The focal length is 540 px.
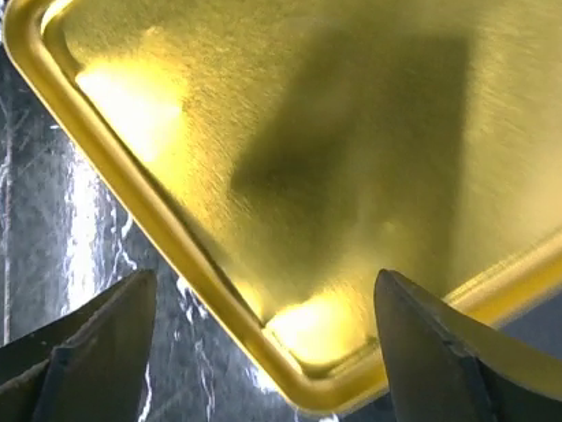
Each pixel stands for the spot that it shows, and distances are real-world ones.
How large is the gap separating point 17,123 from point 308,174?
0.10m

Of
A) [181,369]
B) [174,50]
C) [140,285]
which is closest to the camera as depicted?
[140,285]

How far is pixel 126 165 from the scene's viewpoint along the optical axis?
183mm

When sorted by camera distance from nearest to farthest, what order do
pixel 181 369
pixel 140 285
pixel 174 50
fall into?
pixel 140 285
pixel 174 50
pixel 181 369

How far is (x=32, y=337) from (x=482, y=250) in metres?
0.15

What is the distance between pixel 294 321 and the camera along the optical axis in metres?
0.20

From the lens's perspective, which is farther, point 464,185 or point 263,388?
point 263,388

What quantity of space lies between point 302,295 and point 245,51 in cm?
8.7

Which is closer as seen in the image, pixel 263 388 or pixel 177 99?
pixel 177 99

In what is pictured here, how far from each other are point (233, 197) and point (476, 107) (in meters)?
0.09

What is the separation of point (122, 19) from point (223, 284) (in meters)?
0.10

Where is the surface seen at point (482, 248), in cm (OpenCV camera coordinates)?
(7.1, 1.3, 18.9)

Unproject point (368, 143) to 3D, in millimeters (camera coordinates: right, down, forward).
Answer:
(29, -23, 181)

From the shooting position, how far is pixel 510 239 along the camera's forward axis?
18.8 cm

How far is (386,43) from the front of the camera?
0.17m

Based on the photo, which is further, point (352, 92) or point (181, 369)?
point (181, 369)

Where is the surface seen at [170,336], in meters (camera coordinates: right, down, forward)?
(-0.042, 0.048, 0.203)

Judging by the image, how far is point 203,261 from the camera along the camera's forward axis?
0.631 feet

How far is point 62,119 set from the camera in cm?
17.2

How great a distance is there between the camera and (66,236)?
0.635ft

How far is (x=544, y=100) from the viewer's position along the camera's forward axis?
0.18 metres

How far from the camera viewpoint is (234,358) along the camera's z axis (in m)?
0.20

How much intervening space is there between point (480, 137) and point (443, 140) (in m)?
0.01
